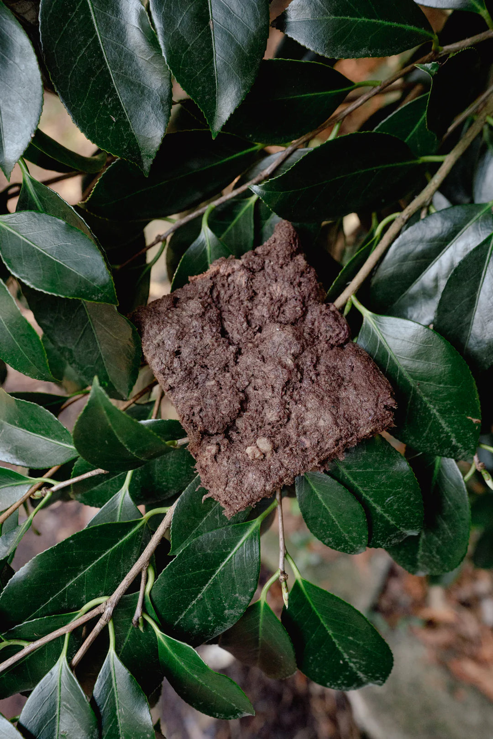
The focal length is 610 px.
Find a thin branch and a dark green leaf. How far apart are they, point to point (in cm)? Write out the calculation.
Thin branch: pixel (126, 584), depth: about 25.9 cm
Dark green leaf: pixel (171, 176), depth: about 27.4 cm
Gap across the image: about 17.9 cm
Depth gap = 27.4 - 25.9 = 1.5 cm
Straight-line distance = sqrt(gap across the image^2 + depth gap^2) = sqrt(17.9^2 + 1.5^2) = 18.0 cm
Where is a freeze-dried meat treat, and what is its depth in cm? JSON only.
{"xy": [263, 372], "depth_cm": 24.8}
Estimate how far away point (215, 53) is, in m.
0.224
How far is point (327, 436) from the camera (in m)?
0.240
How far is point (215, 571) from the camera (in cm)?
26.1
